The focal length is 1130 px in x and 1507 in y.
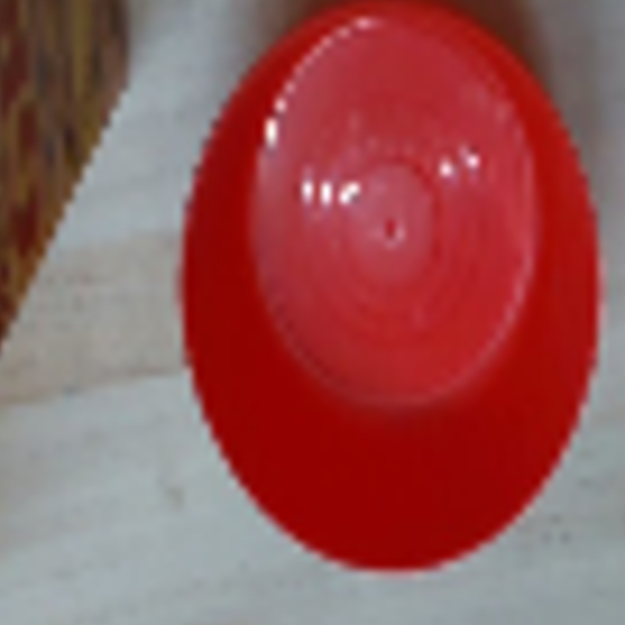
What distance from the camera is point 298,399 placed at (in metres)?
0.361

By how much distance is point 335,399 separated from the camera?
14.42 inches

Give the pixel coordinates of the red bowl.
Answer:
(390, 280)

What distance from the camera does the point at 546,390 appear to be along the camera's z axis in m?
0.335

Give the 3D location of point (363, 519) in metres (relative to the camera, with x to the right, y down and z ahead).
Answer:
(0.015, 0.047, 0.346)

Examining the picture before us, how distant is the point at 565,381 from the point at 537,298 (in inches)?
1.03

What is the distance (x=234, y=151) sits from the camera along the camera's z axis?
1.096ft

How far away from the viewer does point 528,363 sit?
0.346 metres

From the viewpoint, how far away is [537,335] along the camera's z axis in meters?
0.344

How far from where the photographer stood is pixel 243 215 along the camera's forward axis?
1.152 feet

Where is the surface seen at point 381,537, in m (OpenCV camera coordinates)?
(0.021, 0.051, 0.341)

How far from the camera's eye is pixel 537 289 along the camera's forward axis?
34.6 centimetres
